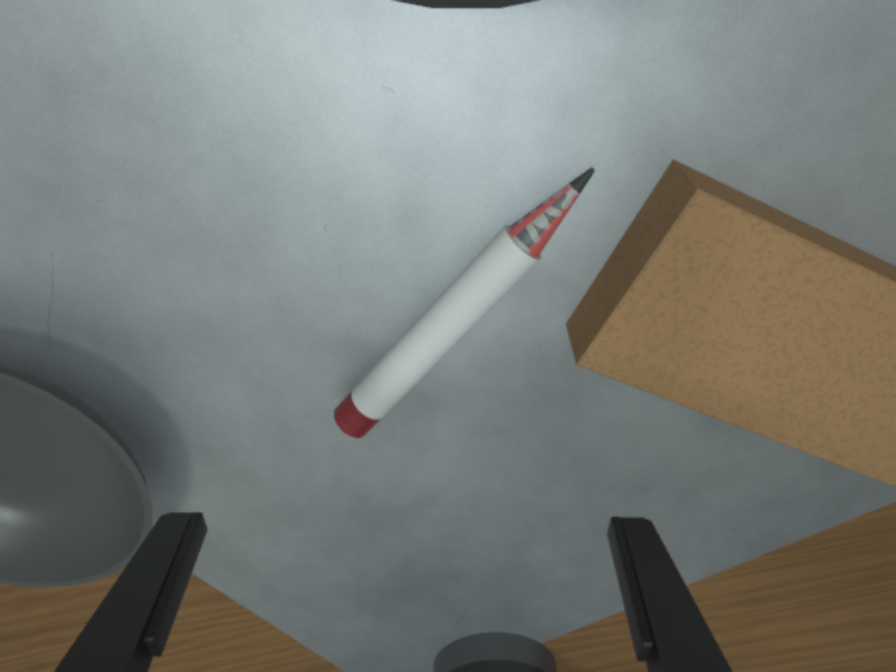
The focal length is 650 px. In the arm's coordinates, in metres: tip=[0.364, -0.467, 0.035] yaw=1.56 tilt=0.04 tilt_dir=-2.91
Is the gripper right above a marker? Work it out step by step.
Marker: at (455, 311)
Going straight down, the gripper lands at: (423, 319)
Error right in the image: about 0.011 m
Error up in the image: about 0.006 m
Image right, in the arm's axes = (cos(yaw), sin(yaw)) = (cos(1.56), sin(1.56)) = (0.011, 1.000)
Image up, in the arm's axes = (-sin(yaw), cos(yaw)) = (-1.000, 0.011)
Move = error right * image right + error up * image up = 0.011 * (0.011, 1.000) + 0.006 * (-1.000, 0.011) = (-0.006, 0.011) m
New position = tip + move = (0.364, -0.467) + (-0.006, 0.011) = (0.358, -0.456) m
Distance to move = sqrt((-0.006)^2 + 0.011^2) = 0.013 m
Lined up (within 0.02 m)? 0.013 < 0.02, so yes
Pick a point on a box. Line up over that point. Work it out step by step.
Box: at (749, 322)
Going straight down, the gripper lands at: (423, 319)
Error right in the image: about 0.102 m
Error up in the image: about 0.011 m
Image right, in the arm's axes = (cos(yaw), sin(yaw)) = (cos(1.56), sin(1.56)) = (0.011, 1.000)
Image up, in the arm's axes = (-sin(yaw), cos(yaw)) = (-1.000, 0.011)
Move = error right * image right + error up * image up = 0.102 * (0.011, 1.000) + 0.011 * (-1.000, 0.011) = (-0.010, 0.102) m
New position = tip + move = (0.364, -0.467) + (-0.010, 0.102) = (0.354, -0.365) m
Distance to move = sqrt((-0.010)^2 + 0.102^2) = 0.102 m
Lined up before moving (within 0.02 m)? 0.102 >= 0.02, so no
